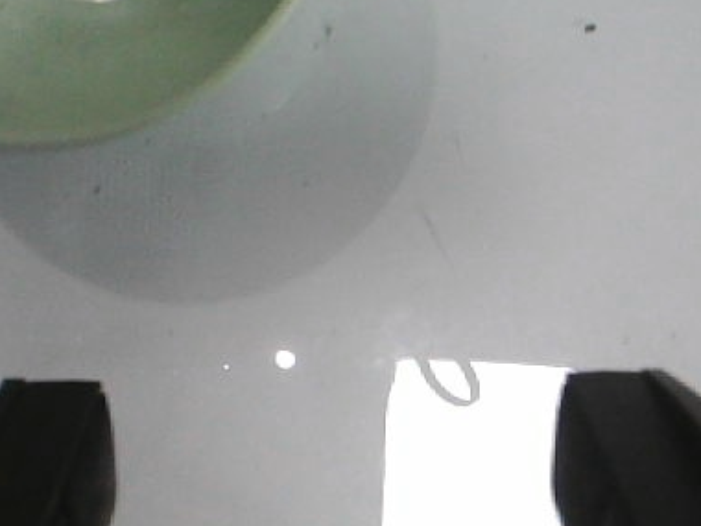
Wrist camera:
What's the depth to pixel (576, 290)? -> About 9.9 inches from the camera.
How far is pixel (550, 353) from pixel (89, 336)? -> About 5.0 inches.
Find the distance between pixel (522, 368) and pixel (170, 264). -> They're about 4.0 inches apart.
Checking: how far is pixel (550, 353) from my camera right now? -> Roughly 10.0 inches.
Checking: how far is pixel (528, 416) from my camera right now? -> 10.0 inches.
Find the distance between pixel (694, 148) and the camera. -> Maybe 9.8 inches.
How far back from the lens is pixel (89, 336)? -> 9.9 inches from the camera.
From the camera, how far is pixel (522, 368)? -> I'd estimate 10.0 inches.
